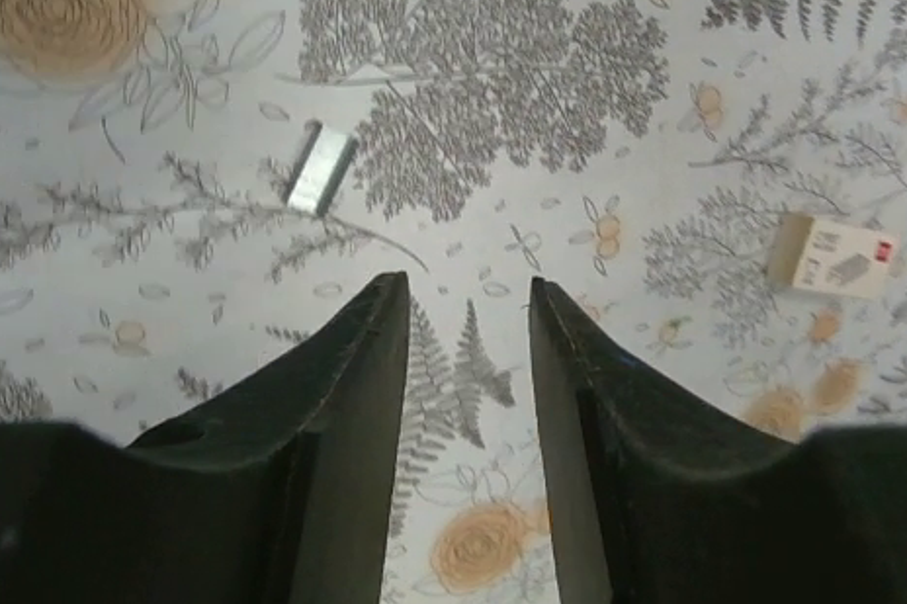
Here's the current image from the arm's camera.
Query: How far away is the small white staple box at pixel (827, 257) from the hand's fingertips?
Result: 8.6 inches
